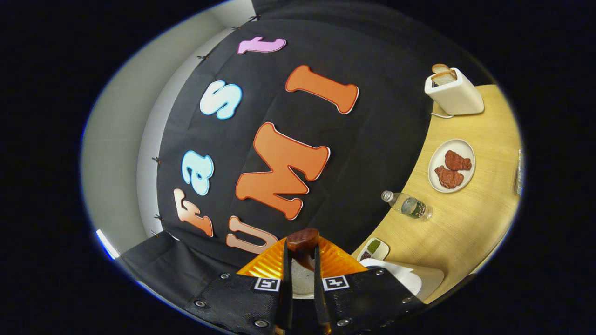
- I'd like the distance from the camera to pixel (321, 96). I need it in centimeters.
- 52.4cm.
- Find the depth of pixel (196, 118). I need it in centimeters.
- 56.2cm.
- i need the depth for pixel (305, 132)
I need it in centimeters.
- 56.6cm.
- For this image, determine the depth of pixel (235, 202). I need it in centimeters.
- 65.0cm.
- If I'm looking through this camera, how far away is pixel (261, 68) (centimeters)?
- 50.9cm.
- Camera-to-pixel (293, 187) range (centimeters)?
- 61.8cm.
